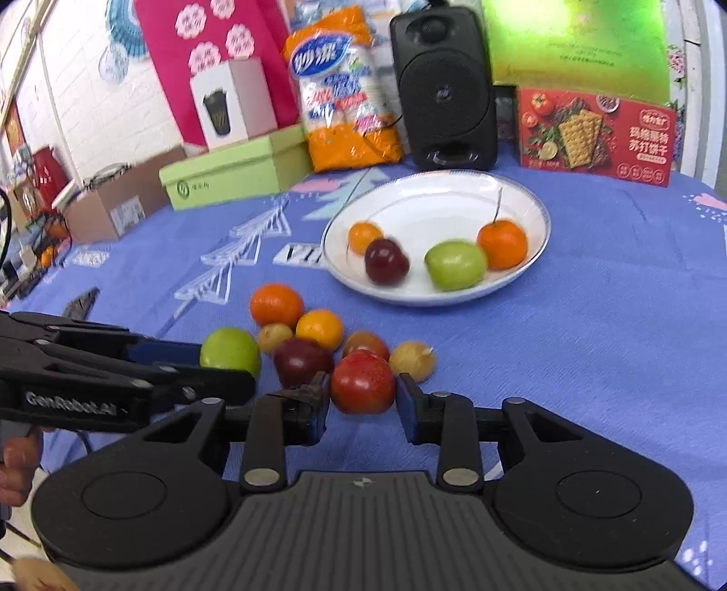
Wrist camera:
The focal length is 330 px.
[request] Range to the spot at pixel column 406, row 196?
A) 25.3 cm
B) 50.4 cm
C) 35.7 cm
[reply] C) 35.7 cm
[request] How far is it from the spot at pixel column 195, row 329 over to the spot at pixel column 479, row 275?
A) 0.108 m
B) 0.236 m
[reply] B) 0.236 m
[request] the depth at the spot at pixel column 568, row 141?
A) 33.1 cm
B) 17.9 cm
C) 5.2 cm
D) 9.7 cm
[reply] A) 33.1 cm
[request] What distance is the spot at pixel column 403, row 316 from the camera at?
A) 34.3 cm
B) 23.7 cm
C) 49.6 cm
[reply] B) 23.7 cm
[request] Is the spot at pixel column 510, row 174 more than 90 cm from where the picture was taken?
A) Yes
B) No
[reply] B) No
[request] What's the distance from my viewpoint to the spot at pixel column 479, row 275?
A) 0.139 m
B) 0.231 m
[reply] B) 0.231 m
